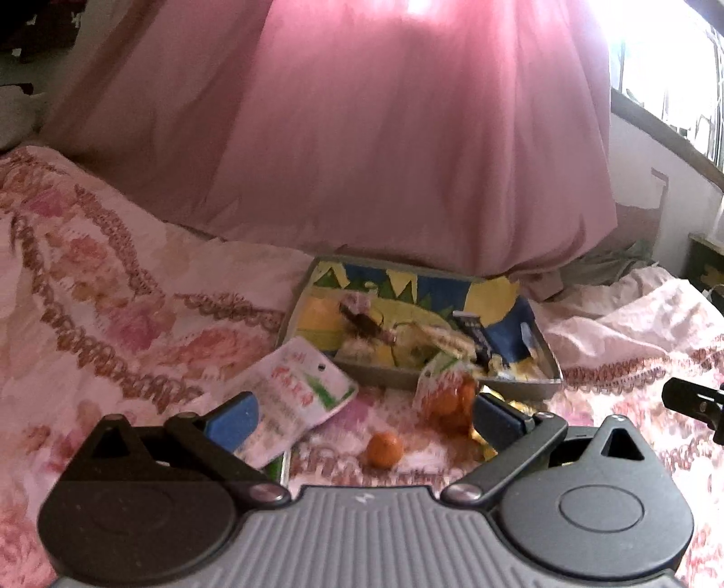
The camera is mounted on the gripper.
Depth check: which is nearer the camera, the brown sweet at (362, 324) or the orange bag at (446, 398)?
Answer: the orange bag
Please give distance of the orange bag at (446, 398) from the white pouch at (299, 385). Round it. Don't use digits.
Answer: fifteen centimetres
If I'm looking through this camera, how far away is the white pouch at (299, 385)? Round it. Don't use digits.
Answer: thirty-two centimetres
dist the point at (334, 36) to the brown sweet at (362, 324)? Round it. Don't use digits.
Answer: sixty centimetres
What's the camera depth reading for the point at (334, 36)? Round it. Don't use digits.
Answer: fifty-two centimetres
